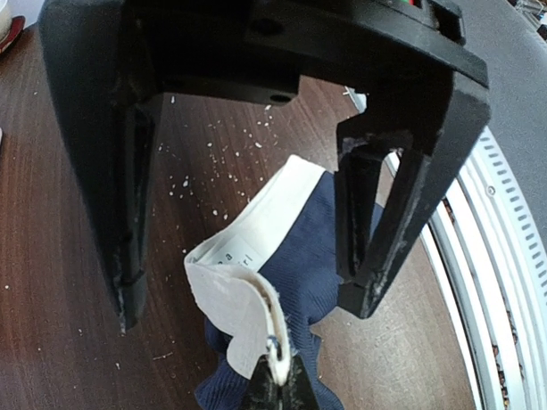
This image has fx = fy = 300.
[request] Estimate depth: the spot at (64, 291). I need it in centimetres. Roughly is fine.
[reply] Around 23 centimetres.
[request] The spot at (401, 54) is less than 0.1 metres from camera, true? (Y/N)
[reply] Y.
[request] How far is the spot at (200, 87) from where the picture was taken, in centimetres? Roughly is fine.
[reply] Around 10 centimetres.
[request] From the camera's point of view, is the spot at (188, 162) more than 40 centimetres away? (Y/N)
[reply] N.
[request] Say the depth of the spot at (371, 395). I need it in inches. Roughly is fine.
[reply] Around 8 inches.
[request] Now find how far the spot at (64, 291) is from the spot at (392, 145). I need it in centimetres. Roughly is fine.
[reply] Around 29 centimetres.
